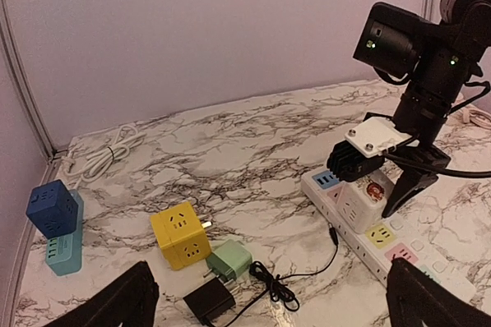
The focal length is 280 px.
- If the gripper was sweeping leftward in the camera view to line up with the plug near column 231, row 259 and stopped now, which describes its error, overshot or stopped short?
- stopped short
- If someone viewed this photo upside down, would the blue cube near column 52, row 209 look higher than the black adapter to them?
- no
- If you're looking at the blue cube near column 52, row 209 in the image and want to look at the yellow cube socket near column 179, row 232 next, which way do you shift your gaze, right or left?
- right
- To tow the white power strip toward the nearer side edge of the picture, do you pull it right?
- yes
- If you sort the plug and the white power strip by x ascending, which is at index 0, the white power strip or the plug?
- the plug
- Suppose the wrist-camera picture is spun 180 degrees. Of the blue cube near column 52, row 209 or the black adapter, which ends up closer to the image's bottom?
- the blue cube
